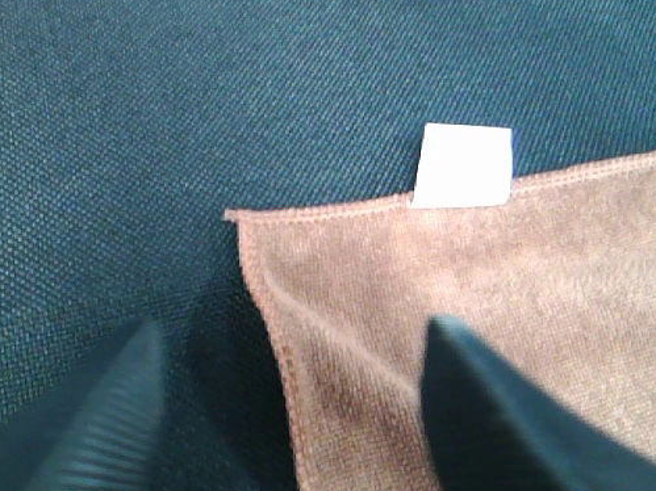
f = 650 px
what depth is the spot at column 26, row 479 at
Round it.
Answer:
It's 7 centimeters away.
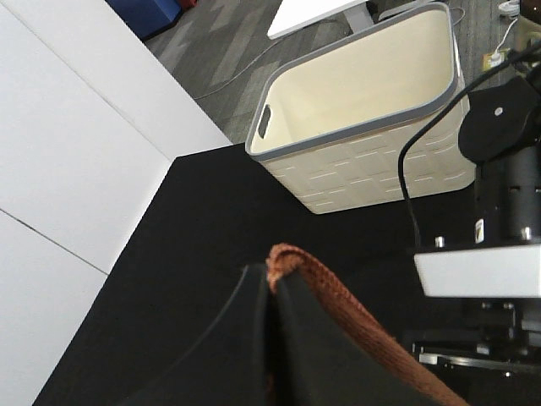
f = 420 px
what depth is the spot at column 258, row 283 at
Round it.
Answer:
It's 10 centimeters away.
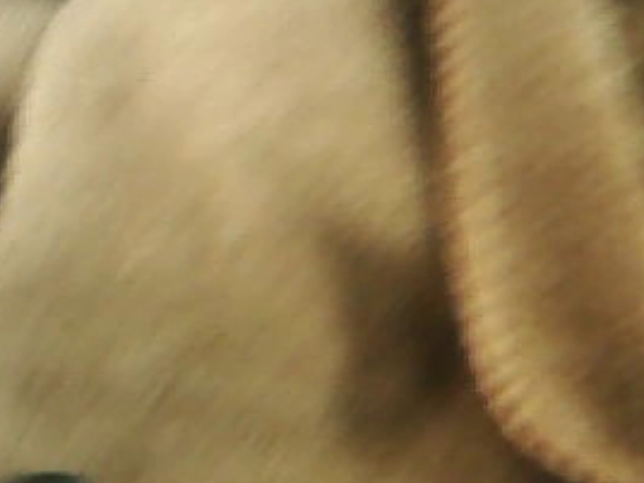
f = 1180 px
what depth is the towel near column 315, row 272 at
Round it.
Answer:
It's 13 centimeters away.
